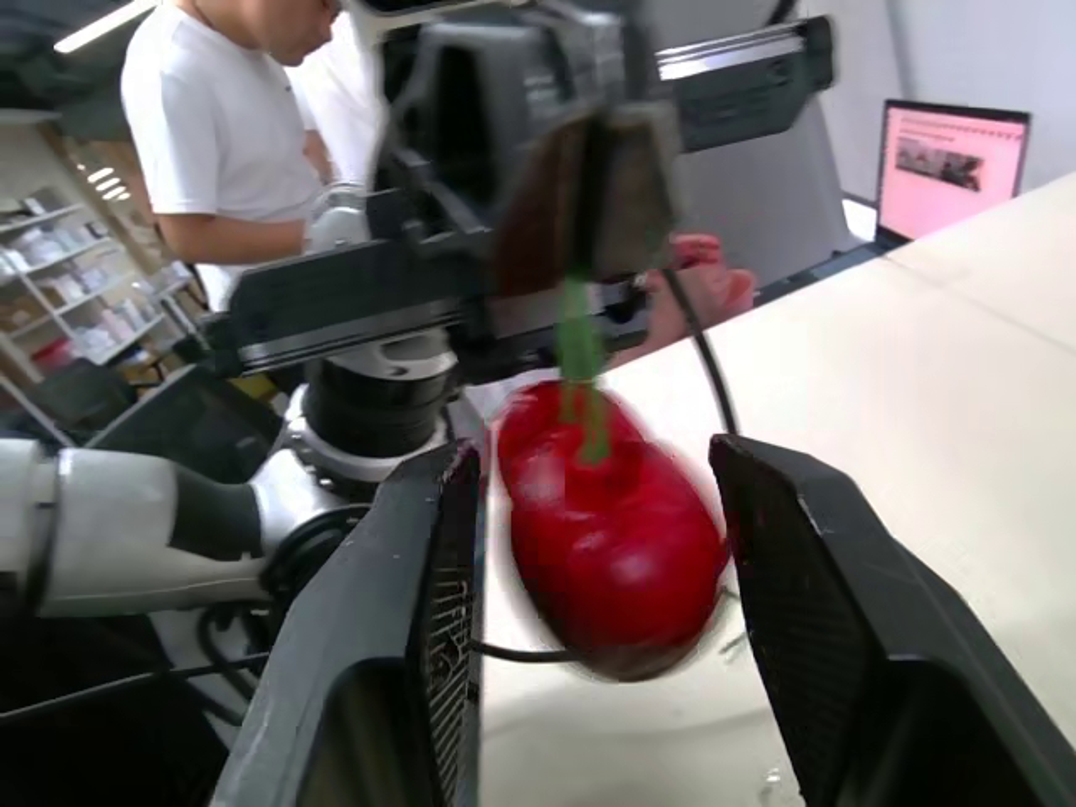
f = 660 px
depth from camera for the cherry at x=609, y=535 7.9 cm
How wide should I open the fingers to get around the cherry at x=609, y=535? 2.5 cm
Looking at this photo, what's the depth of the person at x=221, y=152? 93.2 cm
